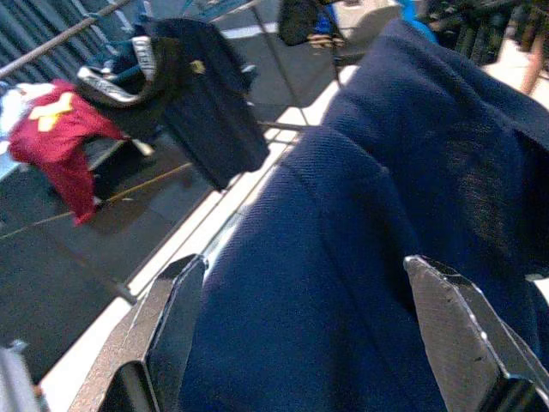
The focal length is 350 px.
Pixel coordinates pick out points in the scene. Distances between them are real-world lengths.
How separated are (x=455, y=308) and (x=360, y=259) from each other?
4.7 cm

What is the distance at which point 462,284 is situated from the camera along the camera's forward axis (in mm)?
85

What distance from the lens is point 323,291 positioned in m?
0.124

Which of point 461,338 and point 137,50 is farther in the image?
point 137,50

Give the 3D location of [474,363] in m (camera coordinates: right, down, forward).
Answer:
(0.042, 0.033, 0.073)

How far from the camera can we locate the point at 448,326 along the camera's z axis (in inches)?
3.36

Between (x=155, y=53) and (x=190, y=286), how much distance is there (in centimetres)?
87.3

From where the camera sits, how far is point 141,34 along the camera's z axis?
2.799ft

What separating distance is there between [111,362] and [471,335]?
0.245ft

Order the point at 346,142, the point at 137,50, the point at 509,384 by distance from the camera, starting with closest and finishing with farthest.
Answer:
1. the point at 509,384
2. the point at 346,142
3. the point at 137,50

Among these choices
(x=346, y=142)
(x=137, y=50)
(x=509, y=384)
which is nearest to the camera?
(x=509, y=384)

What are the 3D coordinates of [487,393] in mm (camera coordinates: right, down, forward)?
(42, 38, 70)

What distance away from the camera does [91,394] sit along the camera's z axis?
6.2cm

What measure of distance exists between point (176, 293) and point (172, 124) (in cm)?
87.1

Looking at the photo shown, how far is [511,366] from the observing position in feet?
0.216

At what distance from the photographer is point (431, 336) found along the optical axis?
0.095 metres

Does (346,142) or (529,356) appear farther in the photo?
(346,142)

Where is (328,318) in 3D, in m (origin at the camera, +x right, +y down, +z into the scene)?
(0.018, 0.040, 0.124)

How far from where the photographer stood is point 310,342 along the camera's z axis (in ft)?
0.389

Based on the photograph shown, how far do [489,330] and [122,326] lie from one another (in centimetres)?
7.8

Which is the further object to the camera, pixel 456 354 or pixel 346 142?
pixel 346 142

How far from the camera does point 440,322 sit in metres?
0.090

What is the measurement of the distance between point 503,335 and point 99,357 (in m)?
0.083
